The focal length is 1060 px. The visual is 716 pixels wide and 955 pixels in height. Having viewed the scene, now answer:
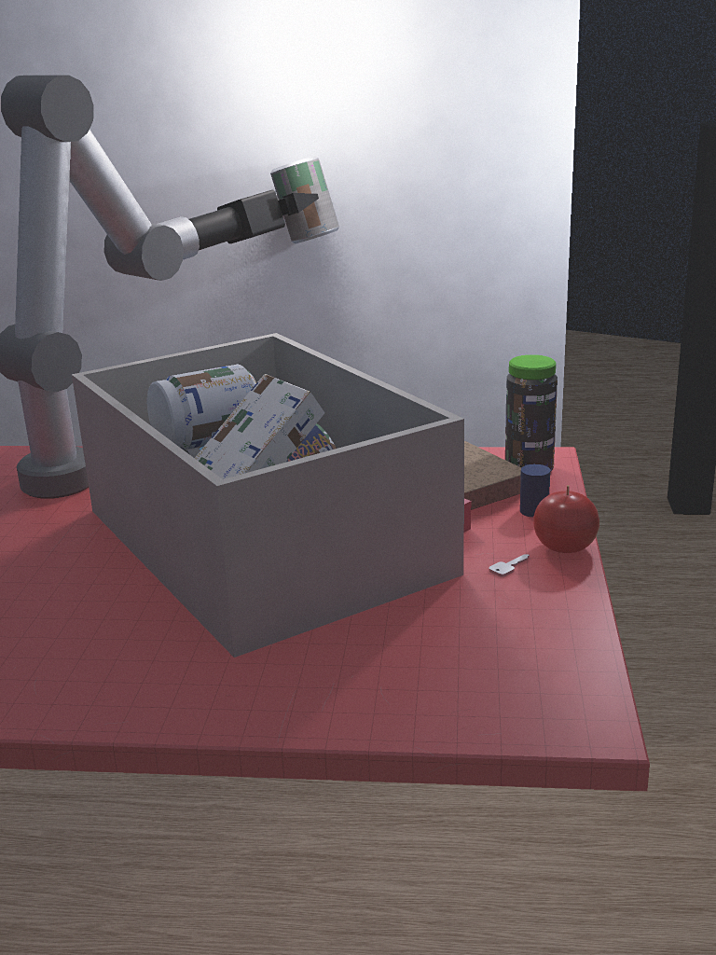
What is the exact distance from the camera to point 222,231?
4.745ft

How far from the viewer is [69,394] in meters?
1.766

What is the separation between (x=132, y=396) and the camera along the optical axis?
1.222m

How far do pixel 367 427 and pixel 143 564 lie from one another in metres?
0.282

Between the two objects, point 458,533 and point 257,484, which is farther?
point 458,533

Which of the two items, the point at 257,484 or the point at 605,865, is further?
the point at 605,865

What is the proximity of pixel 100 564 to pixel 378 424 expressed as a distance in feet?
1.089

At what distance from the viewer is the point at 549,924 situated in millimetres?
1625

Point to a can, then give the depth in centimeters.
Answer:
[315, 213], 152.5 centimeters

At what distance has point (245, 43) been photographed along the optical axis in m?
1.516

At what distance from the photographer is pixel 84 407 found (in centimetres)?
117.2

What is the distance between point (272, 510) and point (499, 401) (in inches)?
33.15

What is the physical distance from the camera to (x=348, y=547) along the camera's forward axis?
0.985 m

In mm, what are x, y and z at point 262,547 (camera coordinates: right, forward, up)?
(-84, 932, -62)

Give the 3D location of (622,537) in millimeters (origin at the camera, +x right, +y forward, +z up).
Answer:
(697, 2790, -159)

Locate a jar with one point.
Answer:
(197, 403)

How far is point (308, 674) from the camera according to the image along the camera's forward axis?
3.038 feet

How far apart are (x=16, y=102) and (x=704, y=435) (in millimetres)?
2101

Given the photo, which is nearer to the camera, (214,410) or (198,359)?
(214,410)
